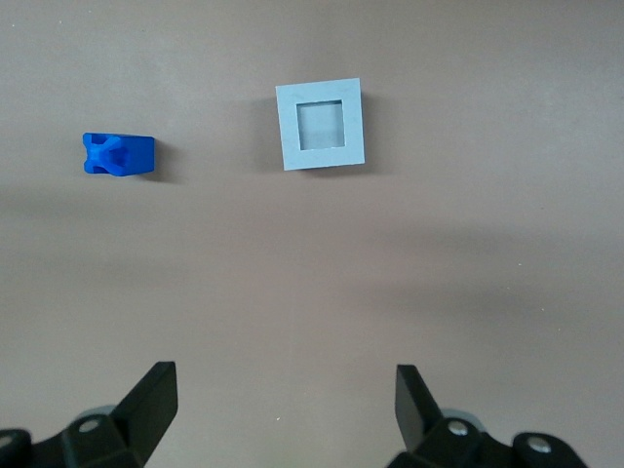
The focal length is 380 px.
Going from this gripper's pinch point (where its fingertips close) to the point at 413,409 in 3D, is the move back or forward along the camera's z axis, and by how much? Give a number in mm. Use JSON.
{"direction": "back", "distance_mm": 40}

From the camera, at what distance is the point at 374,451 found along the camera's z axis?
23.40 inches

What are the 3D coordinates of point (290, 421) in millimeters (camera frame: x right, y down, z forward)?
(-41, 294, 587)

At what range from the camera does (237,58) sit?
0.469 m

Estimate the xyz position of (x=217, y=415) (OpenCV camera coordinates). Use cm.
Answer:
(-15.5, 28.6, 58.8)

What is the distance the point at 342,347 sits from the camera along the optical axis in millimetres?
555

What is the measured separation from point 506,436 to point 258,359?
0.402 meters

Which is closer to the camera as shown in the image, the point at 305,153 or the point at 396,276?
the point at 305,153

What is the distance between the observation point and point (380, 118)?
48.0 cm

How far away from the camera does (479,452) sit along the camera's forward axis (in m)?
0.089

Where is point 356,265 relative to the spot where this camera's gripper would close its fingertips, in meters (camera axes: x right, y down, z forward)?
(0.065, -0.010, 0.371)

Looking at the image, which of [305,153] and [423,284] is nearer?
[305,153]

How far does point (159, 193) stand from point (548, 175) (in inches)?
20.48

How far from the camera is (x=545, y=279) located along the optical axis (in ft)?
1.710

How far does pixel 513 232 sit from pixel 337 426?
0.392 meters

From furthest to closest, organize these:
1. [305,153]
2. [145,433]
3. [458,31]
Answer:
1. [458,31]
2. [305,153]
3. [145,433]

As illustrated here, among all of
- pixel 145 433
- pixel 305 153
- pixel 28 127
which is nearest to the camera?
pixel 145 433

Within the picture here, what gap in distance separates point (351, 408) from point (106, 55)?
600 millimetres

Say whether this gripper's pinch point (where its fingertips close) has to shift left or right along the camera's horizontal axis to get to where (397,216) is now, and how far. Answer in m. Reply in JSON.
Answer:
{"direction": "right", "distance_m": 0.119}

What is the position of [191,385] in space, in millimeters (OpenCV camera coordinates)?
(-193, 233, 577)

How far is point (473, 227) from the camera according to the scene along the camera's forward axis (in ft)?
1.667

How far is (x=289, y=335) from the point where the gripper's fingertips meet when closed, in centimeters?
41.1

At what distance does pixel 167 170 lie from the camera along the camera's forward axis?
50.4 centimetres

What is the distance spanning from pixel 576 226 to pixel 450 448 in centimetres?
52.7

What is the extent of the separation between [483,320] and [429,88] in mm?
330

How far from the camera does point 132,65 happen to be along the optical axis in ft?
1.558
